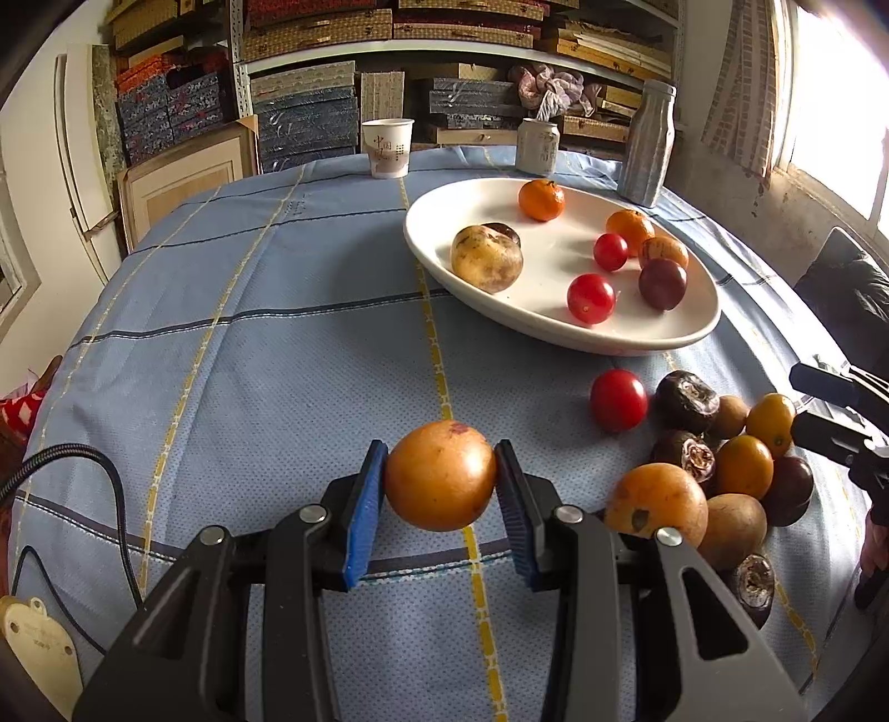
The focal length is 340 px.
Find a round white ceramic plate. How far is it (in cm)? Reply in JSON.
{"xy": [557, 249], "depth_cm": 27.0}
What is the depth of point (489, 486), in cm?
10.6
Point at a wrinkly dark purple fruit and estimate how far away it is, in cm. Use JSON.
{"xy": [662, 279], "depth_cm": 19.8}
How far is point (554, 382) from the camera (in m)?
0.18
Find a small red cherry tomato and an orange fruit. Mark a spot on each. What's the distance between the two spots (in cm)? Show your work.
Small red cherry tomato: pixel (618, 399), depth: about 14.4 cm
Orange fruit: pixel (439, 475), depth: about 10.0 cm
Difference across the image: about 8.6 cm
Depth difference = 14.4 - 10.0 = 4.4 cm
Distance = sqrt(difference across the image^2 + depth difference^2) = sqrt(8.6^2 + 4.4^2) = 9.7 cm
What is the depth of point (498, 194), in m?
0.31
